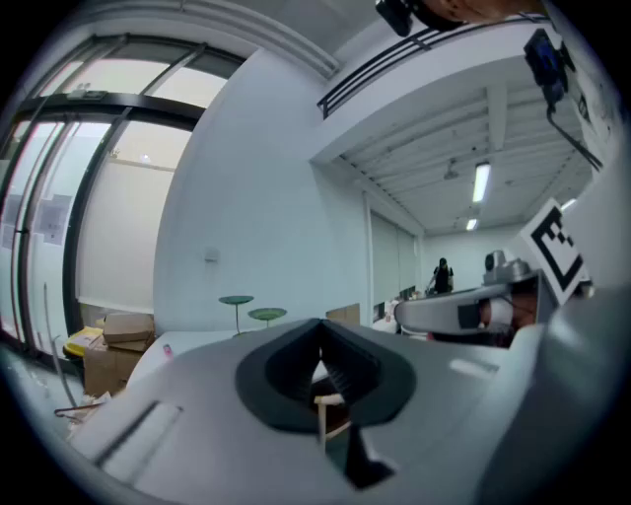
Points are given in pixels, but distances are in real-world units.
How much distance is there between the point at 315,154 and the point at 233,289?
62.11 inches

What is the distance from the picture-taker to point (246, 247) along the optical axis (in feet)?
3.506

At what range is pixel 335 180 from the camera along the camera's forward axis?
1.907 meters

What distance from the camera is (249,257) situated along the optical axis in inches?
42.25

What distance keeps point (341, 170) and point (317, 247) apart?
1142 millimetres

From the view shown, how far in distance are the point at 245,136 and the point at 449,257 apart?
6825mm

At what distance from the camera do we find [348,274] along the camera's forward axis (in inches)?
72.80

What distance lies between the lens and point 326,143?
138.2 centimetres

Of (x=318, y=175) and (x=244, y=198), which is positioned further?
(x=318, y=175)

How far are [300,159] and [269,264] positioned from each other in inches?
47.16

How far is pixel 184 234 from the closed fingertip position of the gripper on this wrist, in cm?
110.6

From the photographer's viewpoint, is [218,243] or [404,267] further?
[404,267]

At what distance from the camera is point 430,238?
5137mm

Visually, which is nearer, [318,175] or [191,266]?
[191,266]

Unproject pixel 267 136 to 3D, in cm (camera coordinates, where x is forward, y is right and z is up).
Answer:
(126.1, -48.4, 111.8)

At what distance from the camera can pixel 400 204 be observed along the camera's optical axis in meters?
3.278

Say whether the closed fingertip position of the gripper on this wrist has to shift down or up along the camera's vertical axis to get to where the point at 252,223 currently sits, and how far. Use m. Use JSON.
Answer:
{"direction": "up", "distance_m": 0.241}

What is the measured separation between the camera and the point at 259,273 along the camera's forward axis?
110.9cm

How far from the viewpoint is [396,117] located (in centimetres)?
96.2

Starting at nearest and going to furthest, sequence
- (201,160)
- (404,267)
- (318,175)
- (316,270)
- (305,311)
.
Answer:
(201,160), (305,311), (316,270), (318,175), (404,267)

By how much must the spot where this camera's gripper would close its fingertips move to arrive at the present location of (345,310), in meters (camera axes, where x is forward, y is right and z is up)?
(1.591, 0.354, -0.713)

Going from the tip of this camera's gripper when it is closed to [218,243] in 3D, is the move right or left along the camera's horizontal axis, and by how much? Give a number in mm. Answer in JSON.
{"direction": "left", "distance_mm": 688}

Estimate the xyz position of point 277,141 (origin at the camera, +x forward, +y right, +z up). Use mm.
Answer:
(1338, -398, 1104)

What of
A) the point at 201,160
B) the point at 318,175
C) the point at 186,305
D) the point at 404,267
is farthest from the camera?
the point at 404,267

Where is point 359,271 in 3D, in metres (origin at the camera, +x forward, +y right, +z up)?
(2.025, 0.614, -0.347)

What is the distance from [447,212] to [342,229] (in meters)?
3.785

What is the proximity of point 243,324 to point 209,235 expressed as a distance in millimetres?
683
